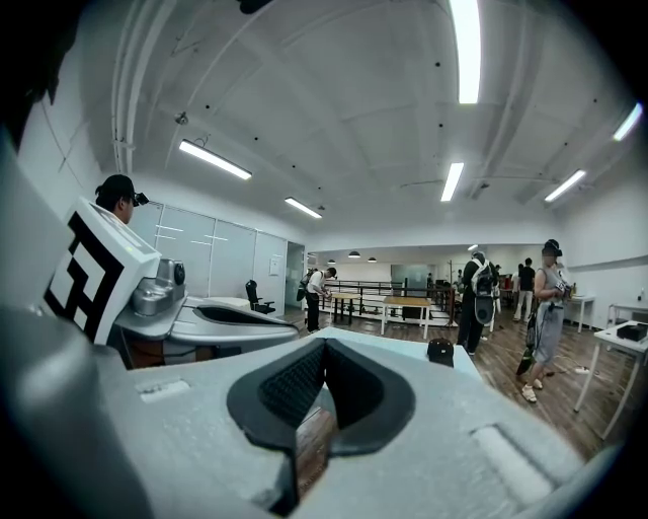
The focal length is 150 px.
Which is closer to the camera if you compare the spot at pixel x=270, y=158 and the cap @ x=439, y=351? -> The cap @ x=439, y=351
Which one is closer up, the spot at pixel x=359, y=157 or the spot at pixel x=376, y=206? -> The spot at pixel x=359, y=157
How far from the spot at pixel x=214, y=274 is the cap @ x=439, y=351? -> 3.65 metres
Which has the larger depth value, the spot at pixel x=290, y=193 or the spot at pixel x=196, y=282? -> The spot at pixel x=290, y=193
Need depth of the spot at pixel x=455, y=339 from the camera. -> 2.40 metres
